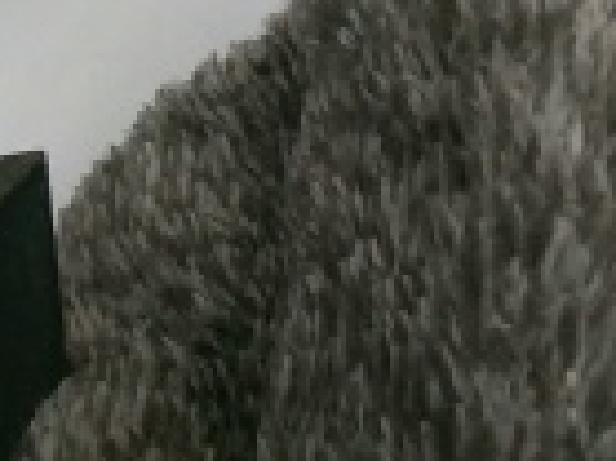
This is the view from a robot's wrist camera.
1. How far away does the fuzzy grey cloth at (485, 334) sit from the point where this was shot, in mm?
approx. 80 mm
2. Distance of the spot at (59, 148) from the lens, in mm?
approx. 173 mm
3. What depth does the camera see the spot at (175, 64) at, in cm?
approx. 17.9 cm
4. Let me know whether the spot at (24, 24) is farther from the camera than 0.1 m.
yes
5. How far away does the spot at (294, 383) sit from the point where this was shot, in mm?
approx. 100 mm
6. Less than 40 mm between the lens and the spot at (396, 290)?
no
